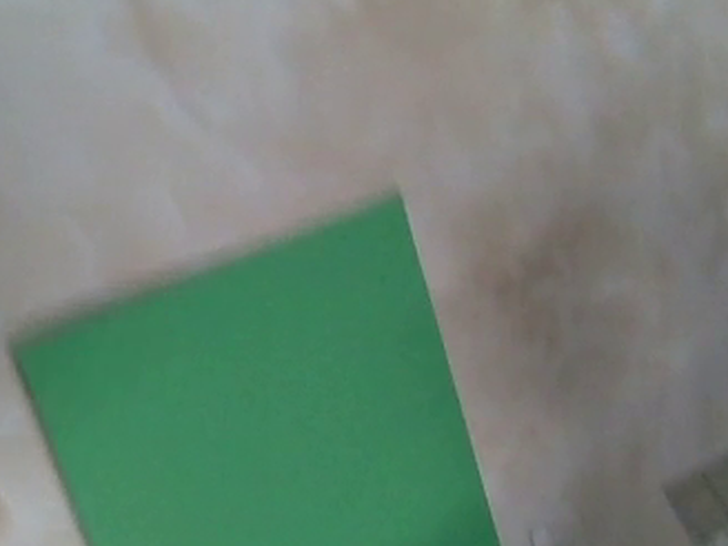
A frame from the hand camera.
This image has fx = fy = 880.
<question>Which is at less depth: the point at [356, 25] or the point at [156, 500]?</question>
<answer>point at [156, 500]</answer>
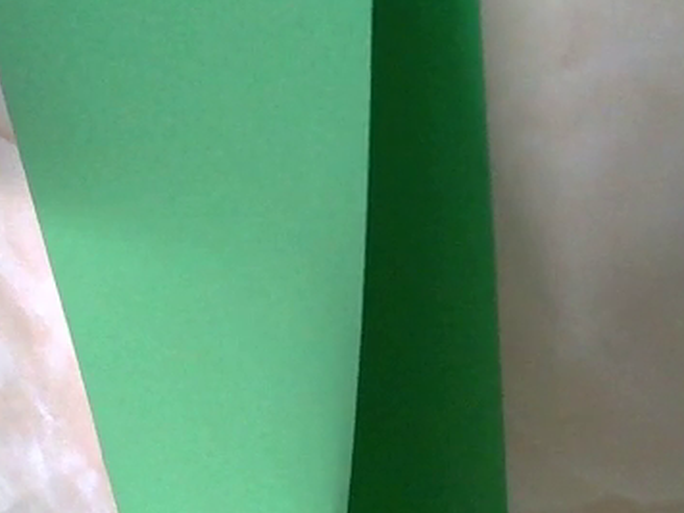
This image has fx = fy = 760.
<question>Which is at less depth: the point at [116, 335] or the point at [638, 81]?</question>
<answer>point at [638, 81]</answer>
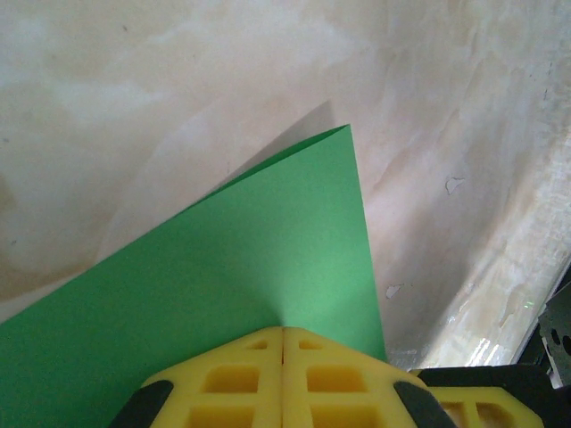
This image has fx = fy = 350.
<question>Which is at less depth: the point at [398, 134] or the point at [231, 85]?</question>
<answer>point at [231, 85]</answer>
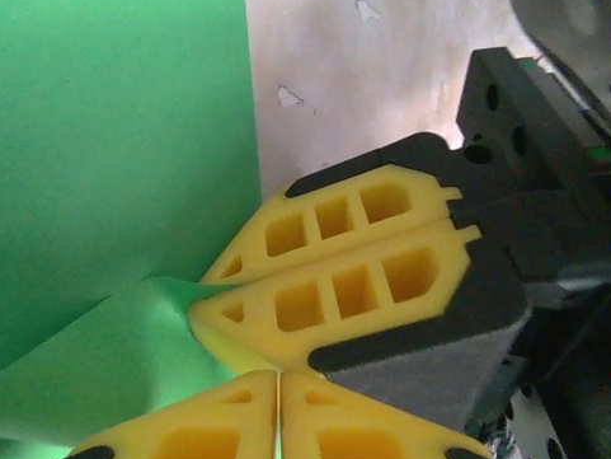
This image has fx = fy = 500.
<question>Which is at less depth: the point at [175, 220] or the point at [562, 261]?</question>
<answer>point at [562, 261]</answer>
